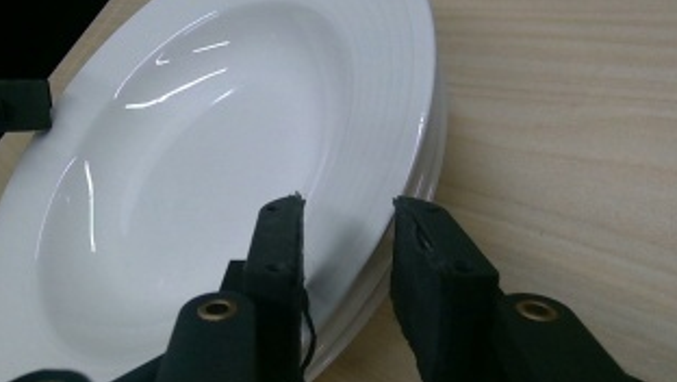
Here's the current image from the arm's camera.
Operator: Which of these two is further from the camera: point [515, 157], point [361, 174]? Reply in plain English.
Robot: Point [515, 157] is further away.
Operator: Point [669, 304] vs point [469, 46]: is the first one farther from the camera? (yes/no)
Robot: no
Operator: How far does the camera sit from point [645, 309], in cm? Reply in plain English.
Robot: It's about 12.6 cm away.
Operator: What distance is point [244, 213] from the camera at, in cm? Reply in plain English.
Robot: Approximately 18.7 cm.
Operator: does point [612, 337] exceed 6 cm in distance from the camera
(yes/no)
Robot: yes
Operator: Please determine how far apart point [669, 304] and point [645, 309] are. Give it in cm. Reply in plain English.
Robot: Around 0.5 cm, point to point.
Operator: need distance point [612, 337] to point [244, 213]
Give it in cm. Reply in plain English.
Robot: My estimate is 12.9 cm.
